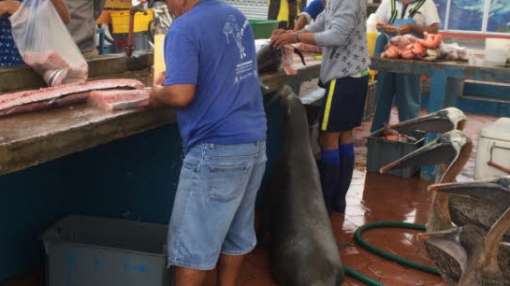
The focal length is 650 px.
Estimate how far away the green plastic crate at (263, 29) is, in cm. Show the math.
Edges: (249, 22), (278, 22)
Actual size ≈ 28.7 cm
Apparent size = 278 - 249 = 29 px
Depth = focal length * actual size / apparent size = 650 * 28.7 / 29 = 643.3 cm
